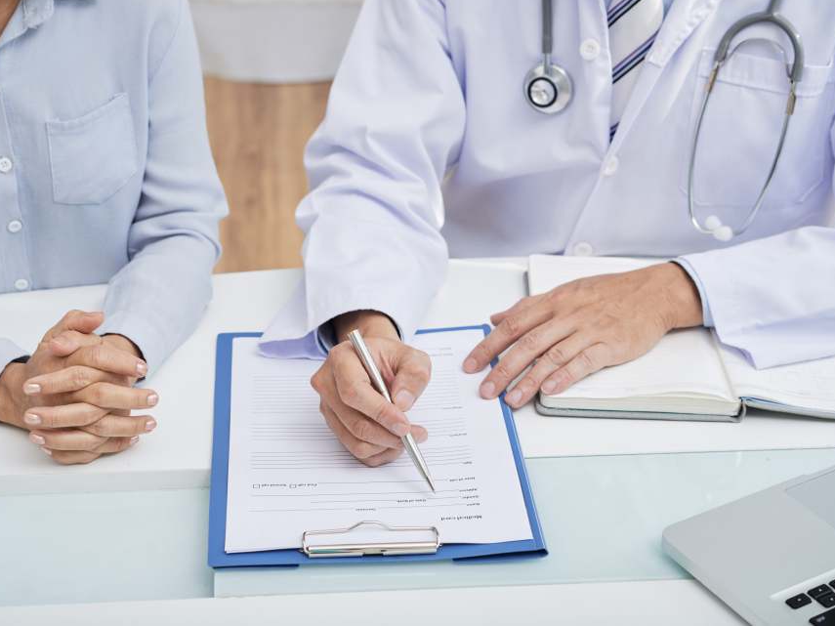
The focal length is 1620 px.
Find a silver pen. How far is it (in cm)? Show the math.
Location: (386, 395)
Endpoints: (353, 330), (435, 490)
Size in pixels = sqrt((435 - 353)**2 + (490 - 330)**2) = 180 px
Physical size ~ 13.5 cm
Distance from the camera = focal length * physical size / size in pixels = 1620 * 13.5 / 180 = 121.5 cm
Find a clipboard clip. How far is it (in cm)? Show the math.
Location: (370, 547)
Endpoints: (302, 544), (439, 539)
Size in pixels = sqrt((439 - 302)**2 + (544 - 539)**2) = 137 px
Physical size ~ 9.4 cm
Distance from the camera = focal length * physical size / size in pixels = 1620 * 9.4 / 137 = 111.2 cm
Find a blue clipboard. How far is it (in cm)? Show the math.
Location: (295, 554)
Endpoints: (213, 466), (541, 530)
Size in pixels = sqrt((541 - 213)**2 + (530 - 466)**2) = 334 px
Physical size ~ 23.4 cm
Distance from the camera = focal length * physical size / size in pixels = 1620 * 23.4 / 334 = 113.5 cm
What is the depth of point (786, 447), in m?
1.230
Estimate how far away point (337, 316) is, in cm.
136.1
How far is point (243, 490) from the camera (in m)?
1.169
